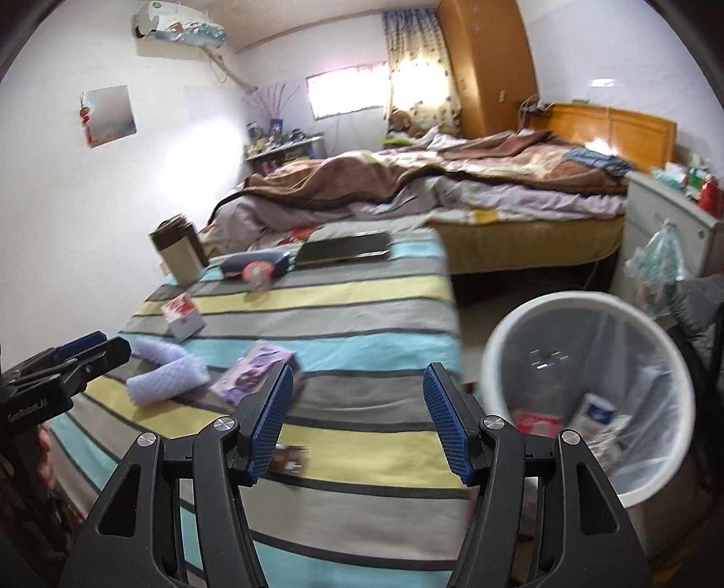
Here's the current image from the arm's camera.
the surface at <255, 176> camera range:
126 centimetres
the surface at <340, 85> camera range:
222 centimetres
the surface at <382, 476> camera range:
16 centimetres
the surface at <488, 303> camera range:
101 centimetres
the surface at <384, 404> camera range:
21 centimetres
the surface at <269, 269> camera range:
40 centimetres
